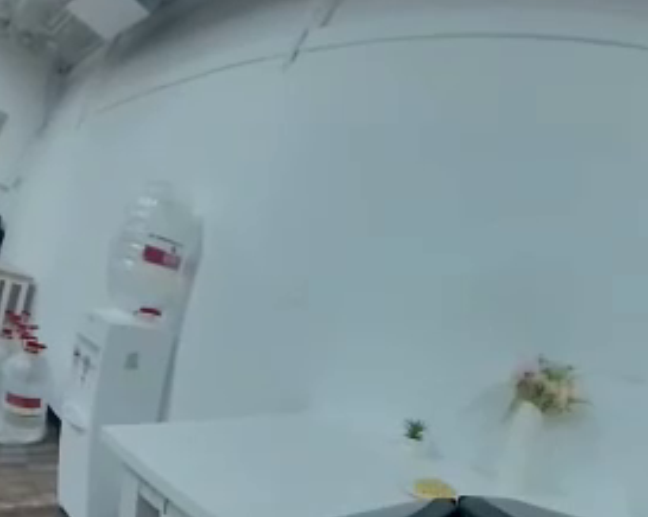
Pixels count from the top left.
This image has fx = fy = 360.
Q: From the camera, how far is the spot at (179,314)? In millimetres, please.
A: 1531
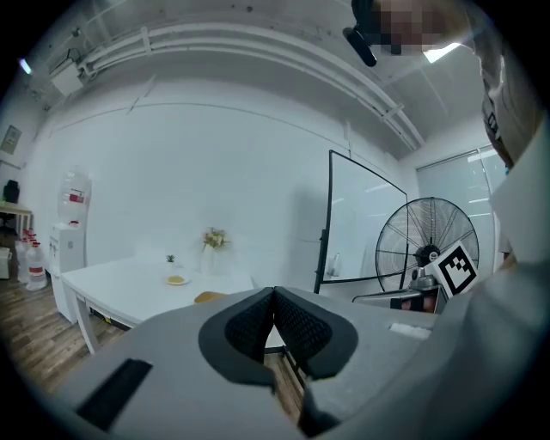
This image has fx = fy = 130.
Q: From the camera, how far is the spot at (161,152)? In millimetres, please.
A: 778
